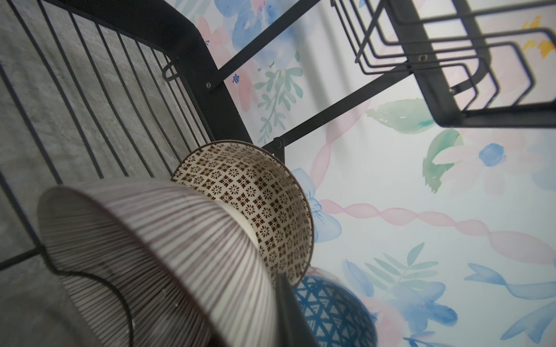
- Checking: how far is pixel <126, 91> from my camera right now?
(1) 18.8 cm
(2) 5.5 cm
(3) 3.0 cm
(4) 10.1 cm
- 1
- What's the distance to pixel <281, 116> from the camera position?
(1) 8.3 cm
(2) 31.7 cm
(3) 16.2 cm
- 2
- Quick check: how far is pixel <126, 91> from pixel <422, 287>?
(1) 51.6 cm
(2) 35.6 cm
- 1
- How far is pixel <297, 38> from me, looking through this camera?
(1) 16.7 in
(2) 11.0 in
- 2
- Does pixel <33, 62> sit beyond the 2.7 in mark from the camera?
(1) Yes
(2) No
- 1
